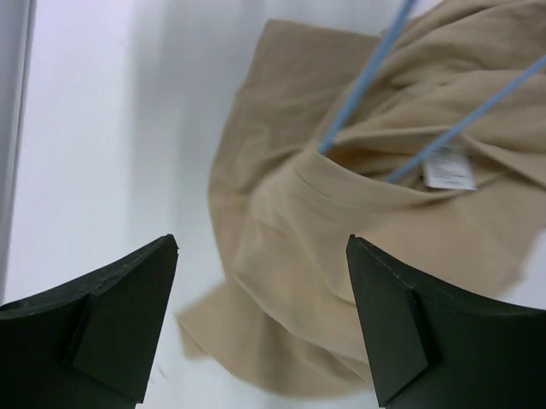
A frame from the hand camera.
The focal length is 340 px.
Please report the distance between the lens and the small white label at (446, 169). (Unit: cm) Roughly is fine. 22 cm.
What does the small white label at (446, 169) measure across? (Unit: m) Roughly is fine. 0.03 m.
